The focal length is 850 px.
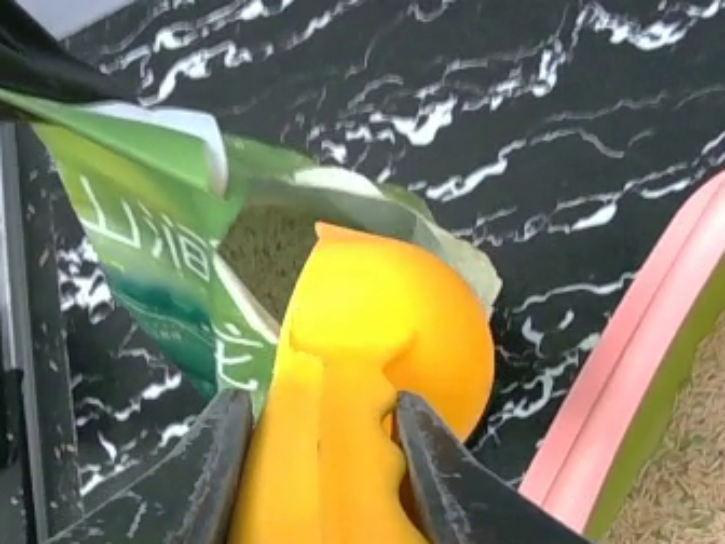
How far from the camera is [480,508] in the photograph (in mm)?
95

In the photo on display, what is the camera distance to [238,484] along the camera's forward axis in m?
0.108

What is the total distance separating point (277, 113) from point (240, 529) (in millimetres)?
529

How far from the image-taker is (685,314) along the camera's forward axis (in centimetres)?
31.2

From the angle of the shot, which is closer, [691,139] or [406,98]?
[691,139]

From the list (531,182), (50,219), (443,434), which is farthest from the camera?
(50,219)

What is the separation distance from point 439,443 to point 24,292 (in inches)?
22.46

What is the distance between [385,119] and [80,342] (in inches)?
10.29

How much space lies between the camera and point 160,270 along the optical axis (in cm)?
37.6

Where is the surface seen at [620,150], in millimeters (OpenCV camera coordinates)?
(152, -72, 505)

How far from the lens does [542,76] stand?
54.3 cm

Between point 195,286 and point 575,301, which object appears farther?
point 575,301

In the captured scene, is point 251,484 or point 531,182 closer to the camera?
point 251,484

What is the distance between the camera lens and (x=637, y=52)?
52.7 cm

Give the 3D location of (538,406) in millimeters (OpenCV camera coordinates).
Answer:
(96, 74, 461)

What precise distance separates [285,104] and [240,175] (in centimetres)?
35.4

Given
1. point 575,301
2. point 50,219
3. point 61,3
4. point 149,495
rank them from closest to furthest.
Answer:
point 149,495 < point 575,301 < point 50,219 < point 61,3

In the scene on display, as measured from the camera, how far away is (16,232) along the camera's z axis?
0.650 meters

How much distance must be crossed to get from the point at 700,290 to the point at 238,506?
0.834ft

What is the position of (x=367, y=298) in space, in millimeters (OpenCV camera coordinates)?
(1, 5, 161)

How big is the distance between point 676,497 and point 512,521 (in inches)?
14.26

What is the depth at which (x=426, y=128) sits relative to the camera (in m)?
0.557

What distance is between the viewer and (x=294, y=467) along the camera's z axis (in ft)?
0.357
